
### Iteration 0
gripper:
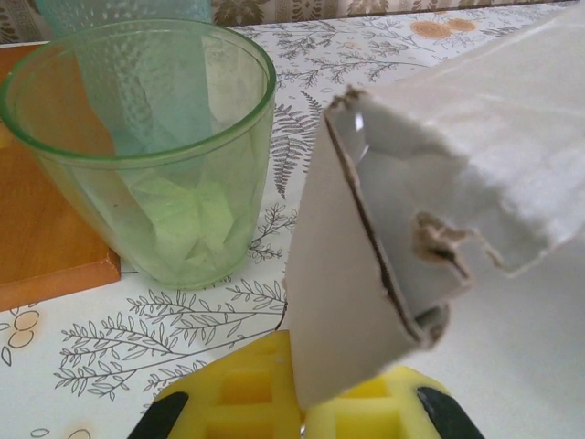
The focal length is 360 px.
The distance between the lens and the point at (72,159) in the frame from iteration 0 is 91 mm.
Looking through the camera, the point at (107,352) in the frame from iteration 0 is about 146 mm away.

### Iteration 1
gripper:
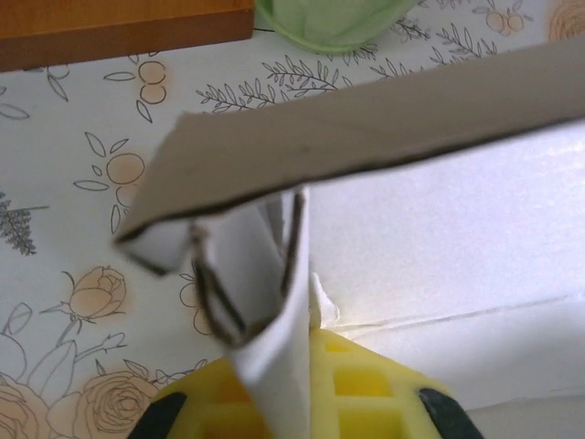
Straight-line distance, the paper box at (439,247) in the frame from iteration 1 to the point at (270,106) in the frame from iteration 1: 82 mm.
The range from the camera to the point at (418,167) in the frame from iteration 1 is 122 mm.
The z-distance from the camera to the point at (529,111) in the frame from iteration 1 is 123 mm.
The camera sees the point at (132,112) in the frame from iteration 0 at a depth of 158 mm.
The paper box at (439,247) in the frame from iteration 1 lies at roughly 129 mm from the camera.
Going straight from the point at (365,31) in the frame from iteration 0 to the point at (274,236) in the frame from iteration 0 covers 264 mm.
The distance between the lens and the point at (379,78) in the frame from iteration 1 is 147 mm.
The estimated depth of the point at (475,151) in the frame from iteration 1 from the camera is 122 mm.
